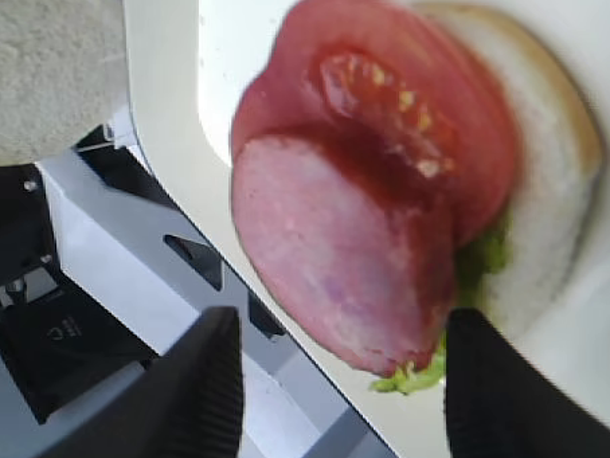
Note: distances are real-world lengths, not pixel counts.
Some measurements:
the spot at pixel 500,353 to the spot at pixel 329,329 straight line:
6 cm
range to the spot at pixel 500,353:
10 cm
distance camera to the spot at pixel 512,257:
14 cm
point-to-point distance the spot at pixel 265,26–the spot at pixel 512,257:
11 cm
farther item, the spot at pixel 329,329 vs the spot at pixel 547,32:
the spot at pixel 329,329
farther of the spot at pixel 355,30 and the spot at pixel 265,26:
the spot at pixel 265,26
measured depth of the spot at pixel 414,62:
12 cm
